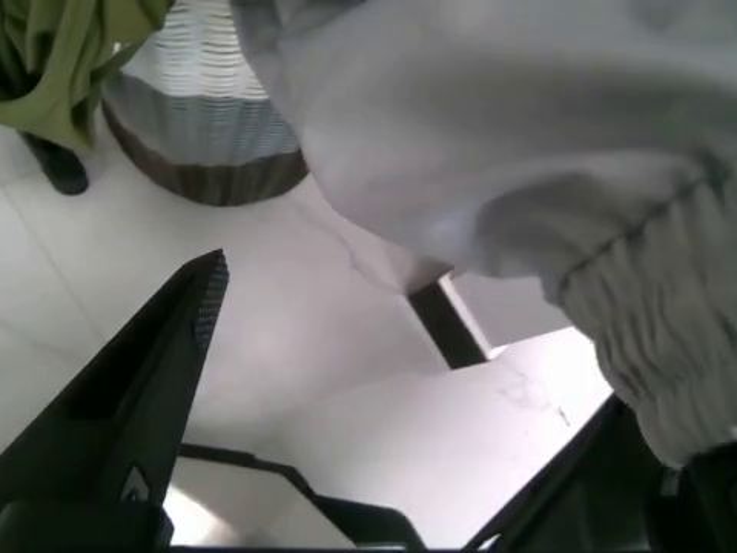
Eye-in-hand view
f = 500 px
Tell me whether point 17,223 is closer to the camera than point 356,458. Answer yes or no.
yes
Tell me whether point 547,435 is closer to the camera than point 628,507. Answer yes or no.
no
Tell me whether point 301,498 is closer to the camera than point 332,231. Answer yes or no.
yes
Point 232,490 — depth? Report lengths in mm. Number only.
415
